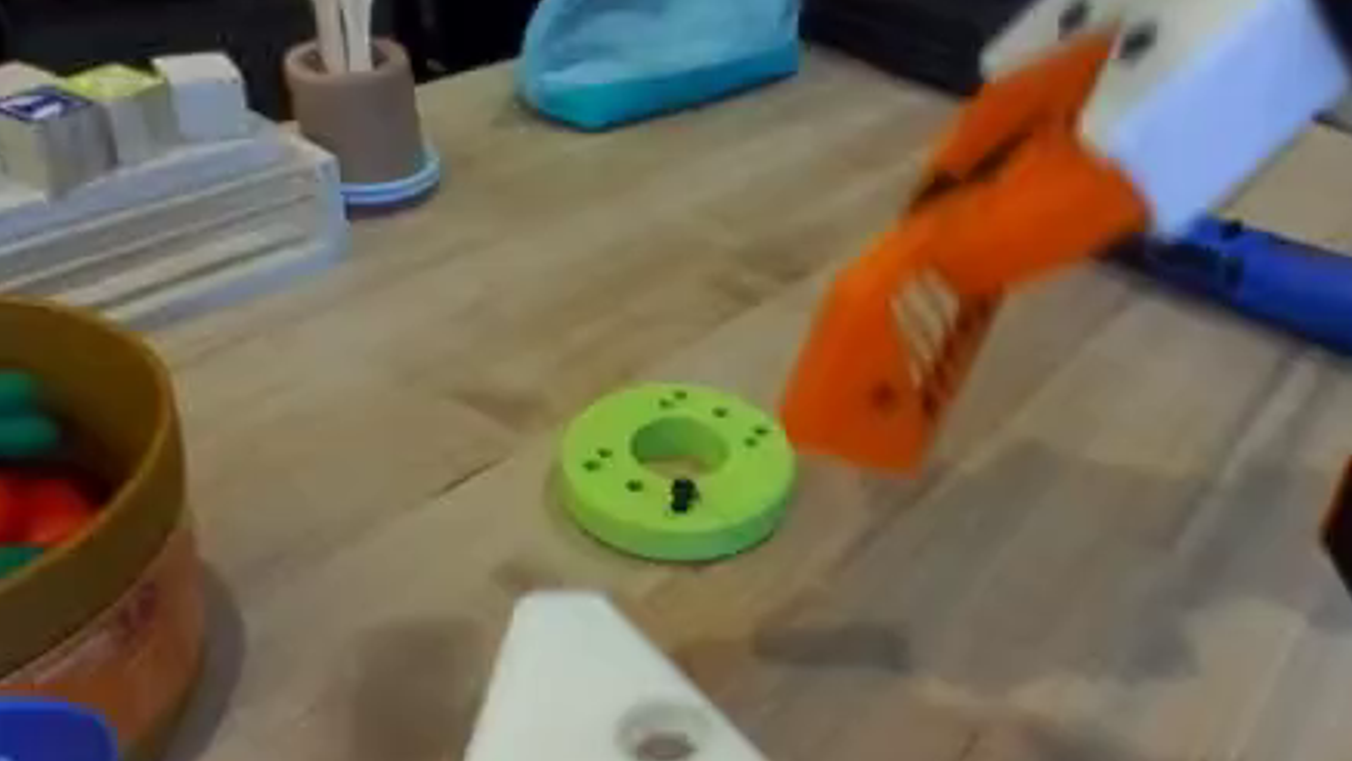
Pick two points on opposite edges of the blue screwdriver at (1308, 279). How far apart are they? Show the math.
Physical size ≈ 4.3 cm
Opposite edges: (1291, 332), (1318, 250)
Size in pixels = √((1318 − 1291)² + (332 − 250)²) = 86 px
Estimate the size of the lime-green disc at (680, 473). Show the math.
Physical size ≈ 8.6 cm
Opposite edges: (558, 473), (793, 473)
Size in pixels = 793 − 558 = 235 px
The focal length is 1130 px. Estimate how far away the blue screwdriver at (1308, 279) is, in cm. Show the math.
Distance = focal length × physical size ÷ size in pixels = 1130 × 4.3 ÷ 86 = 56.5 cm
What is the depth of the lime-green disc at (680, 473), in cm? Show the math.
Distance = focal length × physical size ÷ size in pixels = 1130 × 8.6 ÷ 235 = 41.4 cm
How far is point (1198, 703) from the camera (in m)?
0.382
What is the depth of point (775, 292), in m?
0.566
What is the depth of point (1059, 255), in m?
0.260
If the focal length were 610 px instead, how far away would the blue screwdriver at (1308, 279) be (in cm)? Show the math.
Distance = focal length × physical size ÷ size in pixels = 610 × 4.3 ÷ 86 = 30.5 cm
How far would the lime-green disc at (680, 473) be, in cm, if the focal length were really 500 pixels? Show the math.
Distance = focal length × physical size ÷ size in pixels = 500 × 8.6 ÷ 235 = 18.3 cm
